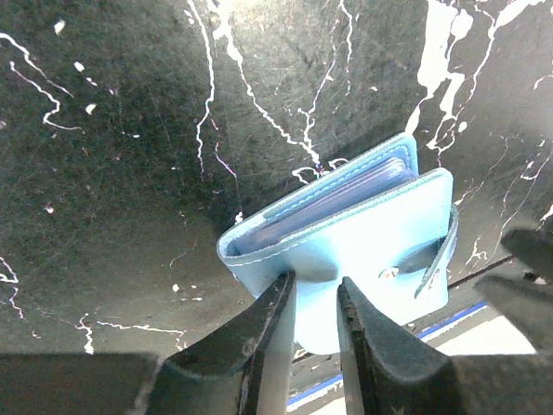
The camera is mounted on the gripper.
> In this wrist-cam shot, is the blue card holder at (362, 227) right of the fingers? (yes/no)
yes
